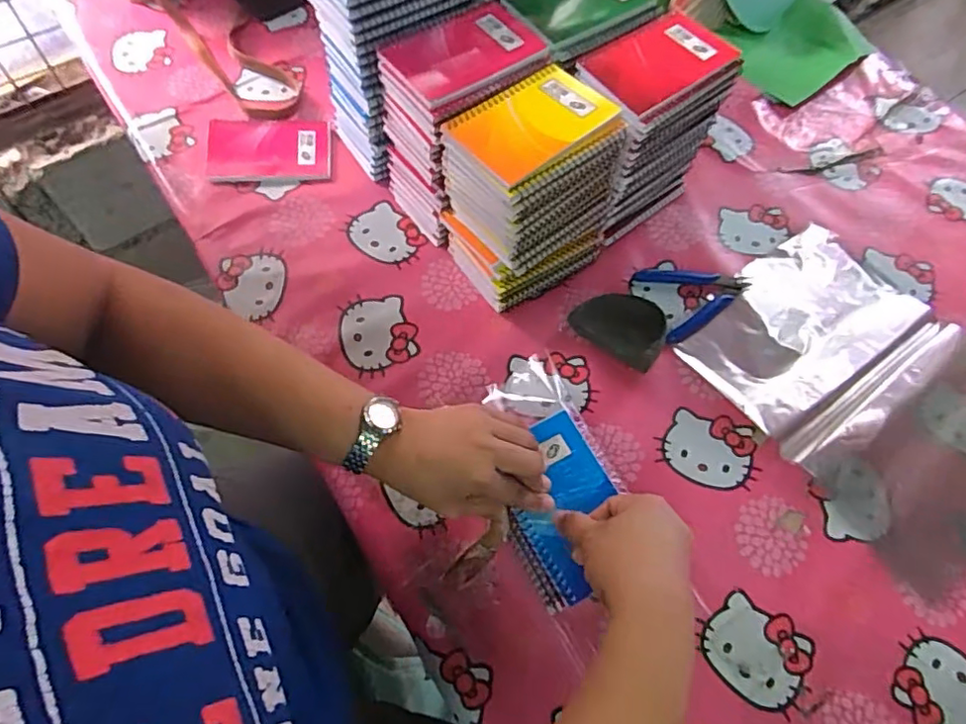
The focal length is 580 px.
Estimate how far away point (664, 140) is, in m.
0.546
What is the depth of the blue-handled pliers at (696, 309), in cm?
61.2
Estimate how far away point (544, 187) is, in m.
0.499
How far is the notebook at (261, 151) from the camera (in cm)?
66.5
